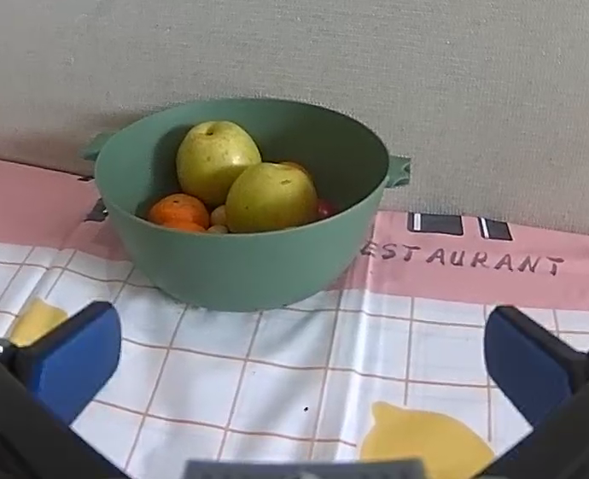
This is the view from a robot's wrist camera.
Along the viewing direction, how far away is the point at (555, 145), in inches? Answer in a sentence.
The estimated depth of the point at (555, 145) from the camera is 19.1in.
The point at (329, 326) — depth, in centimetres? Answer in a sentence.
The distance from the camera to the point at (329, 326) is 40.3cm.
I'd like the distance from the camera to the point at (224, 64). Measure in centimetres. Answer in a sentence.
In camera coordinates, the point at (224, 64) has a depth of 50.5cm.
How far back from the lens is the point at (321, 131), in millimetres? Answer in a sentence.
The estimated depth of the point at (321, 131) from the camera is 477mm.
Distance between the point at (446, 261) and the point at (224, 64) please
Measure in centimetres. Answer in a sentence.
Between the point at (446, 261) and the point at (224, 64), the distance is 23.8cm.
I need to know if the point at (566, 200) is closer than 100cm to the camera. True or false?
true
